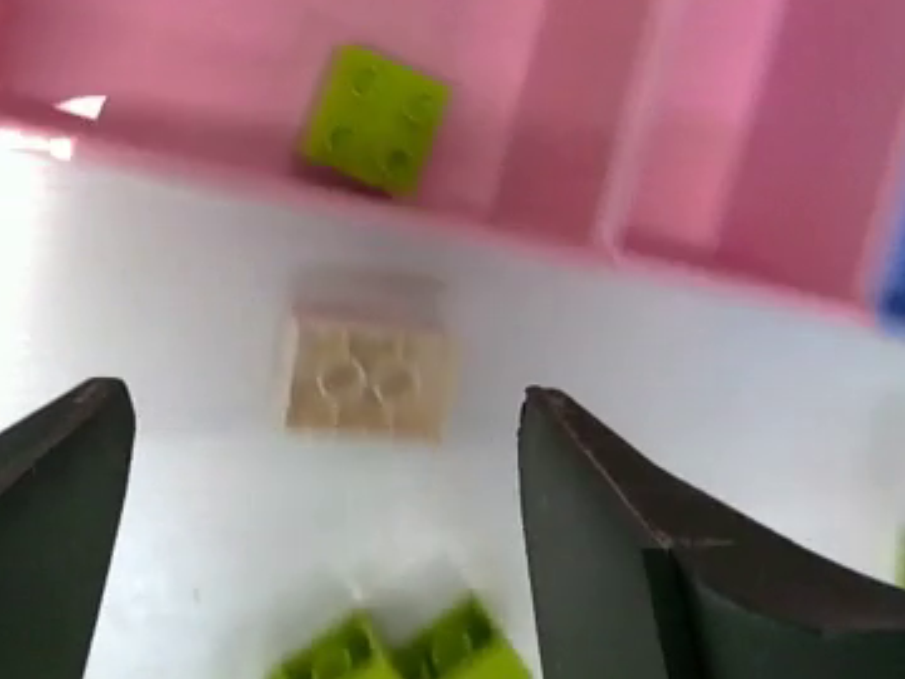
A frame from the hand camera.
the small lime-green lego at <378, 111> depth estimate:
0.26 m
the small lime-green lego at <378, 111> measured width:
0.03 m
